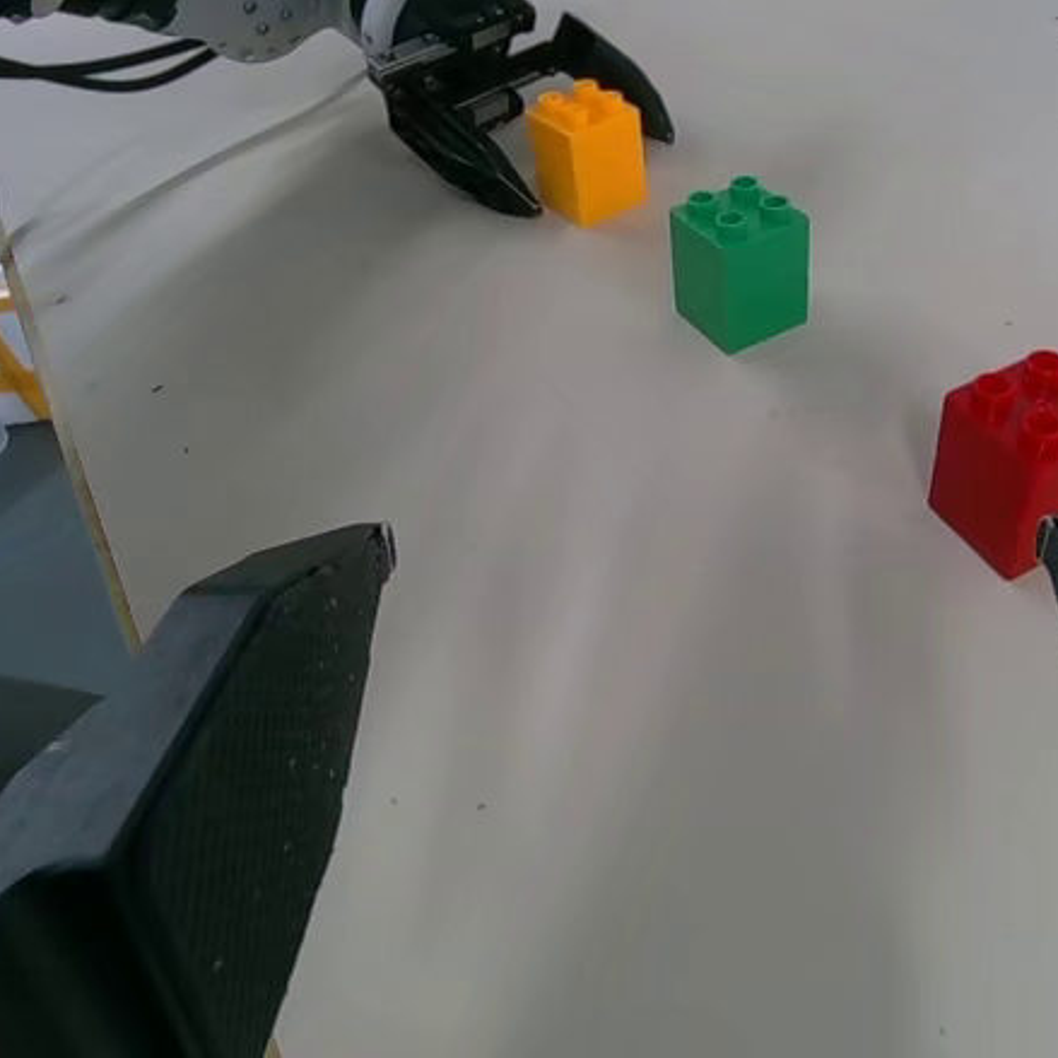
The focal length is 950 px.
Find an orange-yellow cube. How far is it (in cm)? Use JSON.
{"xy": [584, 131], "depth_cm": 34.2}
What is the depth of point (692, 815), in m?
0.191
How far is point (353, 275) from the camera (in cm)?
36.1
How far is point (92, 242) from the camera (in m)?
0.396
